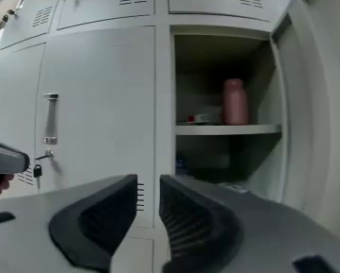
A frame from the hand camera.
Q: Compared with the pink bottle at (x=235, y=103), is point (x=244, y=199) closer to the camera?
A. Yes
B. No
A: A.
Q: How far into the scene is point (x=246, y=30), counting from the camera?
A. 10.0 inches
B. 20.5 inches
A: A.
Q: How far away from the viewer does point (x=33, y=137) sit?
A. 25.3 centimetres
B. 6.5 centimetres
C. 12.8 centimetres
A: A.
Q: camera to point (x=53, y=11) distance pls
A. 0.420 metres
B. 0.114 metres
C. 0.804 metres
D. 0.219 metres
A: D.
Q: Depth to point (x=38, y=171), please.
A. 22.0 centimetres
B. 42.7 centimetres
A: A.
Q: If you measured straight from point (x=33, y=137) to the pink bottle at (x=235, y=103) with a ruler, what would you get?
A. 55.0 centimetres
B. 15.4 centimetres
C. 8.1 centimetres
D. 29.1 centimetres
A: A.
